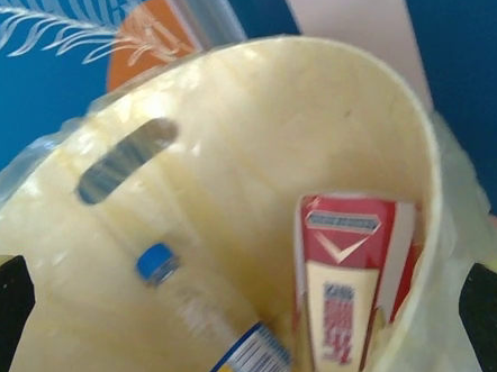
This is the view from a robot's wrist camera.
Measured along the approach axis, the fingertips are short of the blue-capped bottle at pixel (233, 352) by 113 mm.
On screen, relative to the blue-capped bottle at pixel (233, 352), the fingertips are higher.
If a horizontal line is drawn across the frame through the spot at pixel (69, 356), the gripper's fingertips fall above it.
